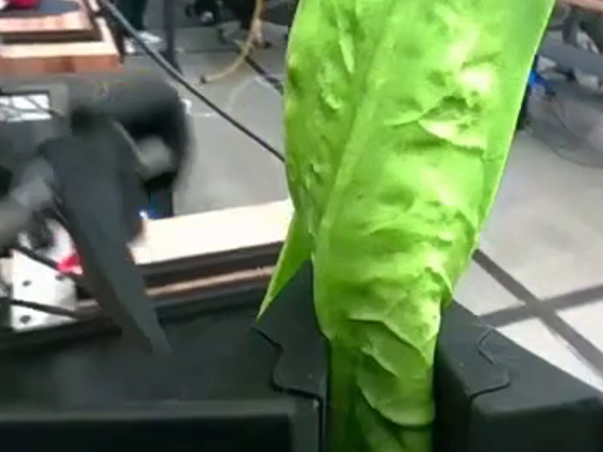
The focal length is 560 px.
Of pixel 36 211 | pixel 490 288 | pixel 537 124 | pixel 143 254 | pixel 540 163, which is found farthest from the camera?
pixel 537 124

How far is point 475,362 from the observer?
67 millimetres

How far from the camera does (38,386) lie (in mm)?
450

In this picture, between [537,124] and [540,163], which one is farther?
[537,124]

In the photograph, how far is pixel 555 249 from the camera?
2252mm

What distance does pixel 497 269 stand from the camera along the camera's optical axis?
2.113 metres

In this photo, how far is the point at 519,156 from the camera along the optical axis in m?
3.057

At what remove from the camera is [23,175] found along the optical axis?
19.0 cm

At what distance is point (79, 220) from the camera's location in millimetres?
171

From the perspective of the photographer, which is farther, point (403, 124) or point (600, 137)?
point (600, 137)

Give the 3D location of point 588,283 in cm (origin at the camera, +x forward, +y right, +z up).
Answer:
(206.1, 107.2, -21.3)

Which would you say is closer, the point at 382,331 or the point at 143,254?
the point at 382,331

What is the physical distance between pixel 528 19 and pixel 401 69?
0.021m

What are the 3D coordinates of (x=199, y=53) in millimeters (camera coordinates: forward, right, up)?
(4394, -811, 1378)

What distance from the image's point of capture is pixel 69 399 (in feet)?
1.443

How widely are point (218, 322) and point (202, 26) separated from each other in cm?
440.1

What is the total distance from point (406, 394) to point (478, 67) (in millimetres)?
44

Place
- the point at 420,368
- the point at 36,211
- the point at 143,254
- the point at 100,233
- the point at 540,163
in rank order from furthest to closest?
the point at 540,163 → the point at 143,254 → the point at 36,211 → the point at 100,233 → the point at 420,368

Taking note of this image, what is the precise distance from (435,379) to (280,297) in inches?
1.12

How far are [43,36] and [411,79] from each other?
1587 mm

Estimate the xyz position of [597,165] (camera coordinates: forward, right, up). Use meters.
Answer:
(2.985, 1.617, 0.333)

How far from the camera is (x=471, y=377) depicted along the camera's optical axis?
0.207 feet
